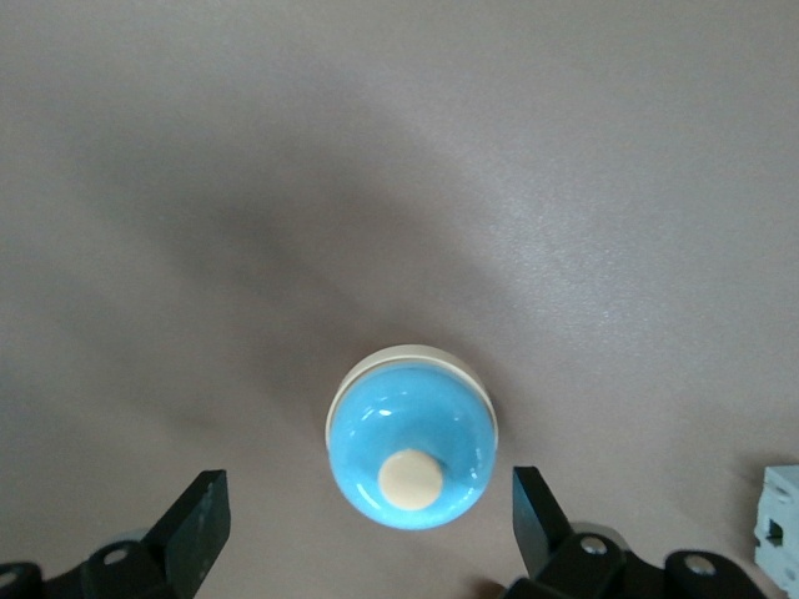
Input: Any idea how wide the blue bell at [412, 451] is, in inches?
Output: It's about 2.3 in across.
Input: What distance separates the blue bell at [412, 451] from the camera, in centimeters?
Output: 14.7 cm or so.
